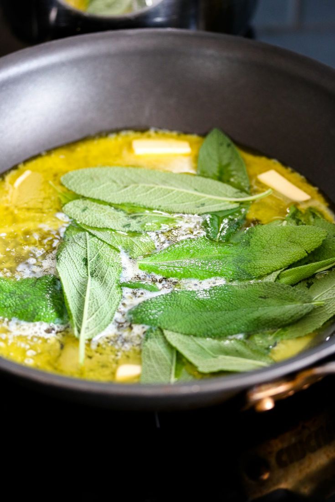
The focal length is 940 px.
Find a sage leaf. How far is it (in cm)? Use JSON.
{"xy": [155, 189], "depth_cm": 38.0}
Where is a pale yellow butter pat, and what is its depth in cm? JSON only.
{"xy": [160, 147], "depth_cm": 41.2}
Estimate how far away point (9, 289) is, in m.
0.335
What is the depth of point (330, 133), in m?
0.388
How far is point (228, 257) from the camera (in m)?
0.350
